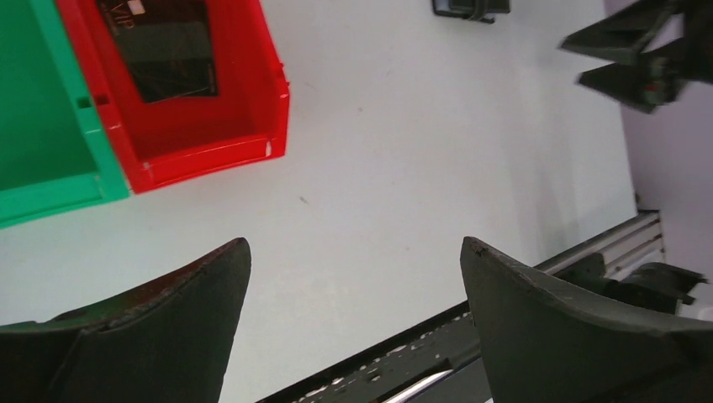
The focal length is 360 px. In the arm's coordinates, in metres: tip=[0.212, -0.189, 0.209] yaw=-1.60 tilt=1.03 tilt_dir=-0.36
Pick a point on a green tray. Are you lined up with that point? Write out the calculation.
Green tray: at (48, 149)
Where the gripper would land, going straight down: (250, 235)
Offset right in the image ≈ -0.146 m
Offset up in the image ≈ 0.066 m
Image right, in the arm's axes = (cos(yaw), sin(yaw)) = (cos(-1.60), sin(-1.60)) = (-0.029, -1.000)
Image up, in the arm's axes = (-sin(yaw), cos(yaw)) = (1.000, -0.029)
Move = offset right · image right + offset up · image up = -0.146 · (-0.029, -1.000) + 0.066 · (1.000, -0.029) = (0.070, 0.144) m
New position = tip + move = (0.212, -0.189) + (0.070, 0.144) = (0.282, -0.045) m
Length of the move = √(0.070² + 0.144²) = 0.160 m
Lined up (within 0.02 m)? 0.160 ≥ 0.02, so no
